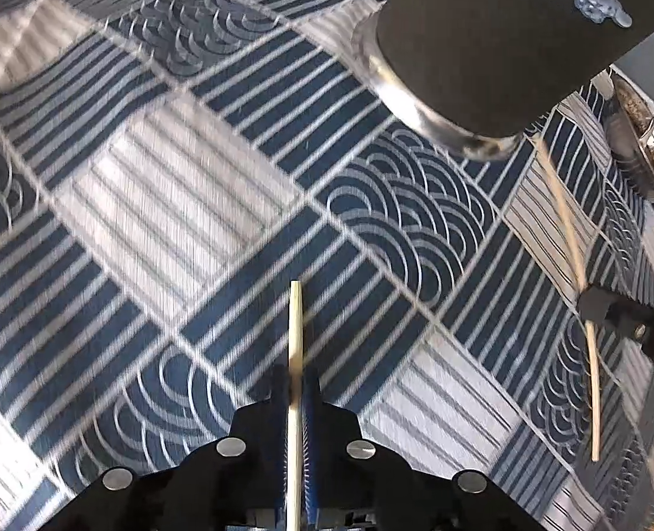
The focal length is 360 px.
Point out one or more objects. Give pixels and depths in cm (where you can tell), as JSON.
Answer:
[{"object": "metal bowl", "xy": [646, 141]}, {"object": "worktop", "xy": [152, 212], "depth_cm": 13.6}, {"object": "pale chopstick", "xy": [294, 353], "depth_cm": 13.6}, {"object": "holder", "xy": [529, 12]}]

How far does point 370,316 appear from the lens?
156mm

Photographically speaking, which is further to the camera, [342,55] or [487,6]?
[342,55]

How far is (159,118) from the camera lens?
0.145 m

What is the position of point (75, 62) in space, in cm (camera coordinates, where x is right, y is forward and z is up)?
(-12.8, 13.6, 11.2)

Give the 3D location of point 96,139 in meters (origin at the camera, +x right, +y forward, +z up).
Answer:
(-0.102, 0.133, 0.059)

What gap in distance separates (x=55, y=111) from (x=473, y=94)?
207 millimetres

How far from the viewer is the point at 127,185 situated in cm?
13.4

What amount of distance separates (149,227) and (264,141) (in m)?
0.065

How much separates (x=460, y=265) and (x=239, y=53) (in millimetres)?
160

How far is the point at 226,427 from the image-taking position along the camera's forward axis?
12.7cm

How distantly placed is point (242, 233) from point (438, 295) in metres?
0.095

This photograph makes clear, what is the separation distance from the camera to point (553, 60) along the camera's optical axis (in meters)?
0.121

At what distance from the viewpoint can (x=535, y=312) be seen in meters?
0.191

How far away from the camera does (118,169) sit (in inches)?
5.29

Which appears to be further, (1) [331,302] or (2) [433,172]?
(2) [433,172]

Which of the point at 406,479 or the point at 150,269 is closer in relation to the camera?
the point at 406,479

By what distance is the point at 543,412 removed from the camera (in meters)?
0.180
